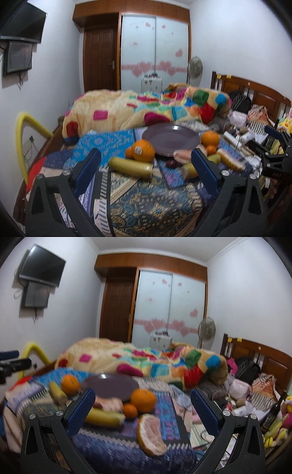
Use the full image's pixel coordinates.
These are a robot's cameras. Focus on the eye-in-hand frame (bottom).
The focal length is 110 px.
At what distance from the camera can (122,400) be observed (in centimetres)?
27.5

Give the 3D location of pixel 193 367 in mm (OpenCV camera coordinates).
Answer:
(337, 64, 694)

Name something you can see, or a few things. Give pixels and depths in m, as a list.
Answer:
- pomelo wedge [150,434]: 0.181 m
- small tangerine [130,410]: 0.233 m
- purple plate [111,387]: 0.357 m
- banana [104,417]: 0.192 m

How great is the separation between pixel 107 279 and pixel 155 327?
195.7 cm

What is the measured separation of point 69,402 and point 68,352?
65.0cm

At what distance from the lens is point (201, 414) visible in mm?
84

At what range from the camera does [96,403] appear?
222mm

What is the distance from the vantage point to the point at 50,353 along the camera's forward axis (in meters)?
1.20

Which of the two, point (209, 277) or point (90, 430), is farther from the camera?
point (209, 277)

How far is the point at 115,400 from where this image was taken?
0.838 ft

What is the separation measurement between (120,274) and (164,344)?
81.53 inches

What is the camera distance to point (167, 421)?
0.24m

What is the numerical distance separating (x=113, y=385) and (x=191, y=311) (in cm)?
222.8

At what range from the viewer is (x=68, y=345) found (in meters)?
1.68

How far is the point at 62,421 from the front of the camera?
0.06 metres

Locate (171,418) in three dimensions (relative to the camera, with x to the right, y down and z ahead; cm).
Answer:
(7.3, 15.3, 24.8)

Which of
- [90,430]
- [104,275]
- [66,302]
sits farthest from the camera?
[104,275]

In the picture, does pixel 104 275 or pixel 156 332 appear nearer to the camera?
pixel 156 332
